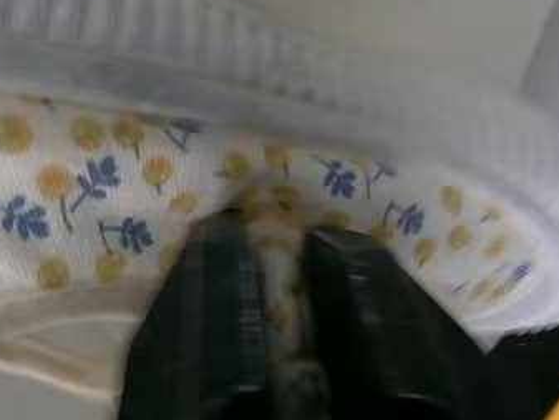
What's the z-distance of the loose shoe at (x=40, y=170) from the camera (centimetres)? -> roughly 9.4 cm
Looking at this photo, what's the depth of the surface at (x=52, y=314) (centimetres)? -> roughly 10.2 cm
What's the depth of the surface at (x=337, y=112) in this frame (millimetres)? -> roughly 109 mm
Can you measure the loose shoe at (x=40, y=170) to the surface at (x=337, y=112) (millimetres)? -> roughly 48 mm
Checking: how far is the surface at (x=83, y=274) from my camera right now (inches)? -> roughly 4.0 in
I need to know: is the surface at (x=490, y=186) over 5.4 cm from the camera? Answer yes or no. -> yes
